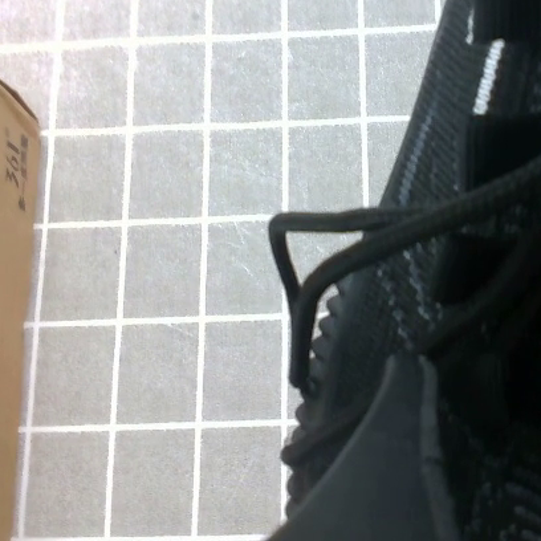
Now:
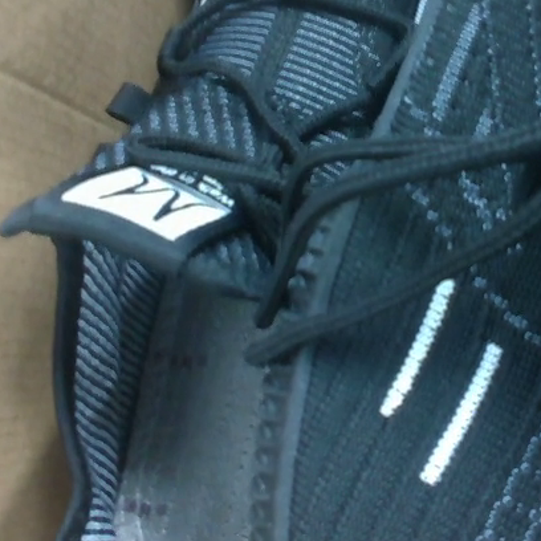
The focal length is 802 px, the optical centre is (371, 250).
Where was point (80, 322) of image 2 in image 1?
out of view
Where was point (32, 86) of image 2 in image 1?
out of view
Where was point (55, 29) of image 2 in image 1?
out of view
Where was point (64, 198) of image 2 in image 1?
out of view
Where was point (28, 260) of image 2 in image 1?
out of view
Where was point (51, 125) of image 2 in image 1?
out of view
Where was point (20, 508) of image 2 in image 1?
out of view
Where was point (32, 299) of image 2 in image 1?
out of view
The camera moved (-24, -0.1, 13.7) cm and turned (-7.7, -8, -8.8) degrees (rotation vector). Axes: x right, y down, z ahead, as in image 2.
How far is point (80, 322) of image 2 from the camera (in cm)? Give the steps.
In image 1: out of view, so can't triangulate
Estimated depth ~ 21.3 cm
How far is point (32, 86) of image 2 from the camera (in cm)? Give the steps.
In image 1: out of view, so can't triangulate
Estimated depth ~ 21.2 cm
